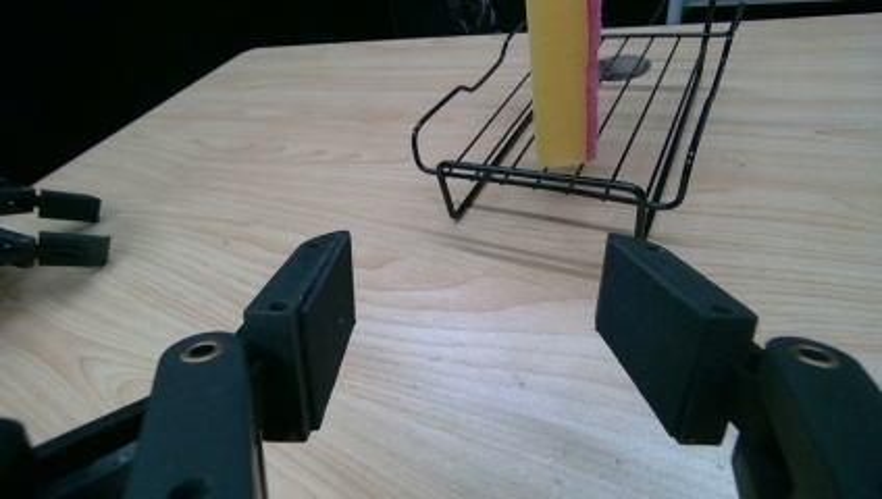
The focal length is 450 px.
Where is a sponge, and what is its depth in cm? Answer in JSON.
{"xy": [571, 127], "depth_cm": 22.0}
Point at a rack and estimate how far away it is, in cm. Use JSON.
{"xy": [656, 96], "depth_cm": 32.9}
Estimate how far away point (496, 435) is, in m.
0.180
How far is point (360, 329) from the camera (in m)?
0.237
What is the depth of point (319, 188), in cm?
34.7
